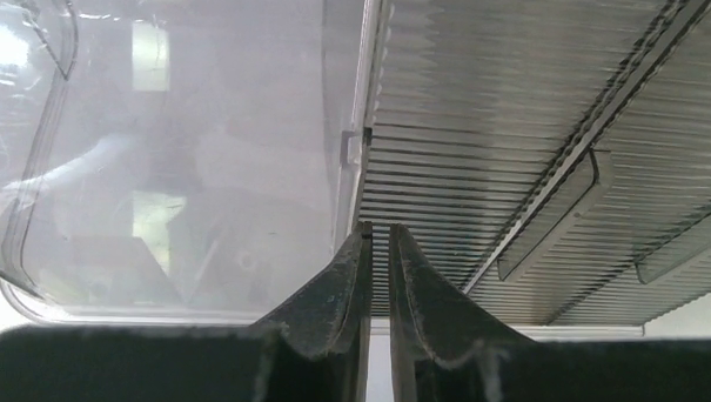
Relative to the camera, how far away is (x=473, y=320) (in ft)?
0.266

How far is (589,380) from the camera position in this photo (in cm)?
3.1

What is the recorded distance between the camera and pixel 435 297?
0.297 ft

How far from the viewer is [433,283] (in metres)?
0.098

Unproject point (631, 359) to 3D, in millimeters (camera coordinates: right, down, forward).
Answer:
(18, 10, 32)

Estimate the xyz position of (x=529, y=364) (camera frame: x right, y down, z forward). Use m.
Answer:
(0.011, 0.010, 0.032)

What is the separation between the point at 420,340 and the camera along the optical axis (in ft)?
0.232

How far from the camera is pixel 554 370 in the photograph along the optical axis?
0.031 meters

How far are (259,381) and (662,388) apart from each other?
0.025 m

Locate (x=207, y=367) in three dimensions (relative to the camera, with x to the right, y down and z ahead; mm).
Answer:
(-9, 10, 33)

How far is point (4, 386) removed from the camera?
0.107ft

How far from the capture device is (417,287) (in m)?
0.096

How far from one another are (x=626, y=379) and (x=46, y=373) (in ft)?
0.118

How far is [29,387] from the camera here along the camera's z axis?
3.2cm
